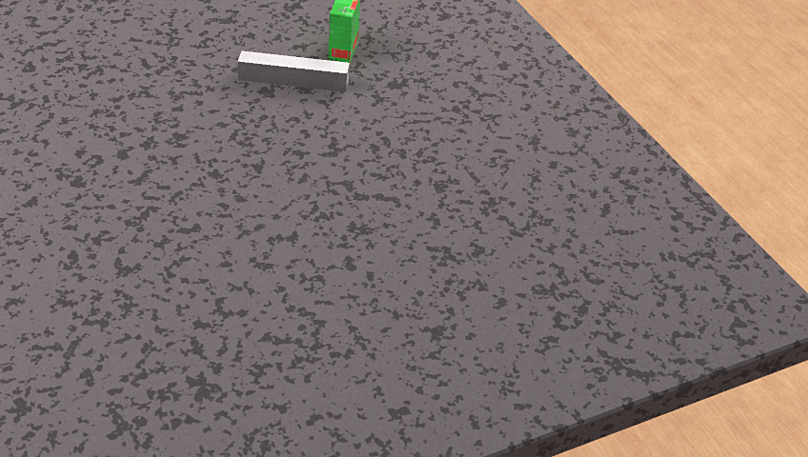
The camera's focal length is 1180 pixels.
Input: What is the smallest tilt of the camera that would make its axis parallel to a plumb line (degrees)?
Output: 48
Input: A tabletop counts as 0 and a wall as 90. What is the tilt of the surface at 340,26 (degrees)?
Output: 90
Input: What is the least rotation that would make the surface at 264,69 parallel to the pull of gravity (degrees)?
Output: 1
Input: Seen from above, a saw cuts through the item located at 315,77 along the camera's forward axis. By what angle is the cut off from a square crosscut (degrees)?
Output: 6
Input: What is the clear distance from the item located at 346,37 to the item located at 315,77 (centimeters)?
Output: 2.7
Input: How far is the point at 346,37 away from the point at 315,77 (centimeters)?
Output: 5.3
